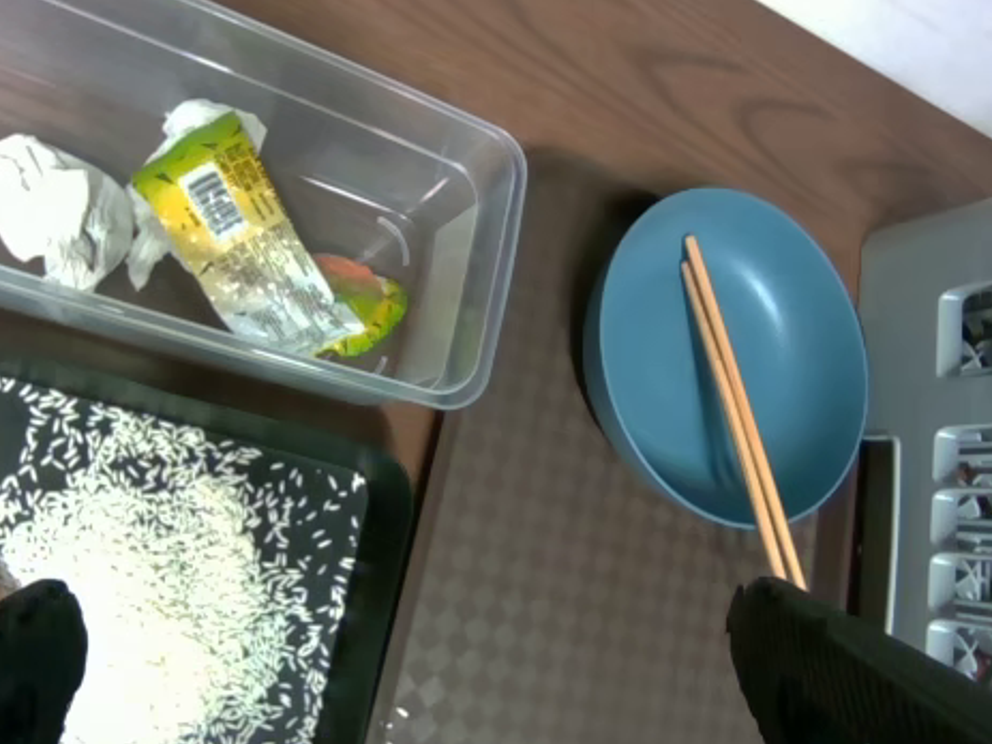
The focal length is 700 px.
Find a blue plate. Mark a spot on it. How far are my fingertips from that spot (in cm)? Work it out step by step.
Where the fingertips would meet: pixel (396, 616), depth ≈ 9.5 cm
Blue plate: pixel (776, 281), depth ≈ 45.8 cm
Forward = object depth - fingertip depth = 45.8 - 9.5 = 36.3 cm
Right of the fingertips ≈ 24.8 cm
Down from the fingertips ≈ -9.2 cm
Total distance = sqrt(forward^2 + right^2 + down^2) = sqrt(36.3^2 + 24.8^2 + (-9.2)^2) = 44.9 cm
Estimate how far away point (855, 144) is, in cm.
54.7
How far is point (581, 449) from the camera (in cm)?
41.6
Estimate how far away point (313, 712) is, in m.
0.339
